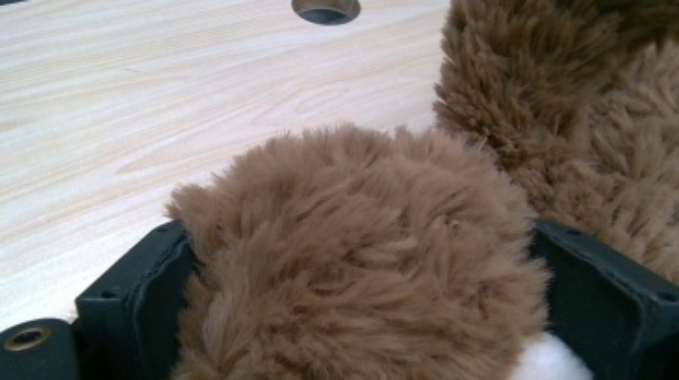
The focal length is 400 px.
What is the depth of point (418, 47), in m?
0.271
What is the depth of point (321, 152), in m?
0.095
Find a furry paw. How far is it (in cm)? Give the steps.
Position in the image: (351, 278)
Endpoints: (188, 284), (546, 284)
Apparent span = 546 − 188 = 358 px
Real span ≈ 7.6 cm
Distance from the camera = focal length × real span / apparent span = 400 × 7.6 / 358 = 8.5 cm
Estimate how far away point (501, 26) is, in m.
0.099
